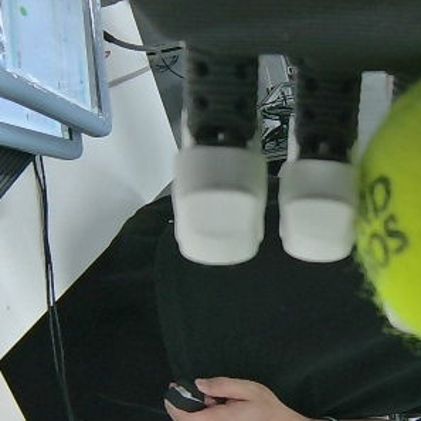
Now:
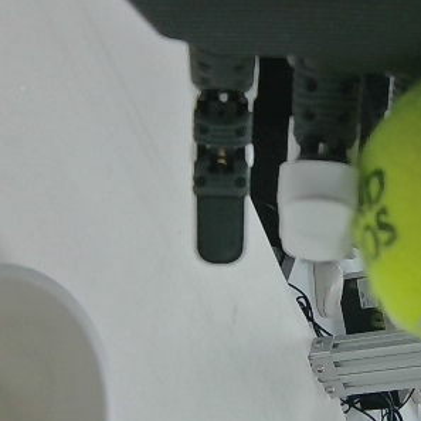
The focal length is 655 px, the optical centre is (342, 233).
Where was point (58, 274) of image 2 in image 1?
out of view
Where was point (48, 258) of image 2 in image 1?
out of view
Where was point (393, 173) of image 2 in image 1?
moved
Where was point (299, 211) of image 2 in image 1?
moved
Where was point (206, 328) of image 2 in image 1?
out of view
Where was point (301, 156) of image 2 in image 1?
on the gripper
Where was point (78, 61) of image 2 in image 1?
out of view
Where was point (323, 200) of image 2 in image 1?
moved
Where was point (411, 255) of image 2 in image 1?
moved
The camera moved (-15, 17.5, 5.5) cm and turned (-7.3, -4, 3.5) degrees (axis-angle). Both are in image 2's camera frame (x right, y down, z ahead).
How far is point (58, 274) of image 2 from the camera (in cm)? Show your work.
Match in image 1: out of view, so can't triangulate
Estimated depth: about 36.7 cm
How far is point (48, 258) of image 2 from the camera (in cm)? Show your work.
Match in image 1: out of view, so can't triangulate
Estimated depth: about 36.0 cm
